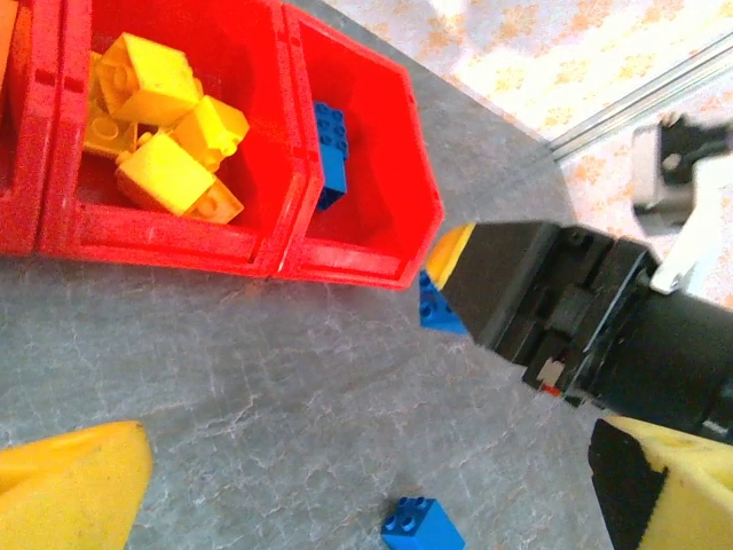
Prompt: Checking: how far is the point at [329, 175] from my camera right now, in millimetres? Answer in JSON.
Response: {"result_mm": 334}

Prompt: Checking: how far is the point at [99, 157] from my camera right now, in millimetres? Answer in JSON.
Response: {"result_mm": 255}

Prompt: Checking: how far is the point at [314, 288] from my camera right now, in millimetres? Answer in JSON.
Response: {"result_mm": 335}

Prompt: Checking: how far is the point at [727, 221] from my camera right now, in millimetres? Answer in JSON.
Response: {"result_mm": 603}

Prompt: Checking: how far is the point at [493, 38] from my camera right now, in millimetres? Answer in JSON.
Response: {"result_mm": 587}

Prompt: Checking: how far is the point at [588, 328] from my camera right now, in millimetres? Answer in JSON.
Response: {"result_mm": 160}

